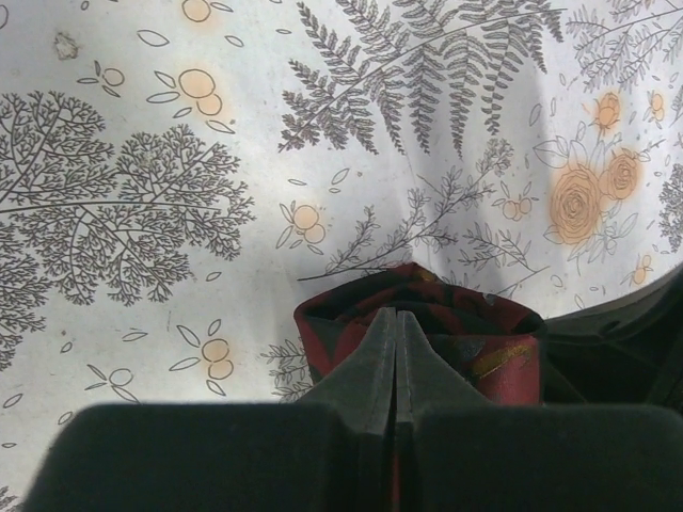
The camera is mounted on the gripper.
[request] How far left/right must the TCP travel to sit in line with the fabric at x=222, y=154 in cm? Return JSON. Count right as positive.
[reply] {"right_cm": -6.3}
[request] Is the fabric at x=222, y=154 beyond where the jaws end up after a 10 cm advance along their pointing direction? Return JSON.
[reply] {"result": false}
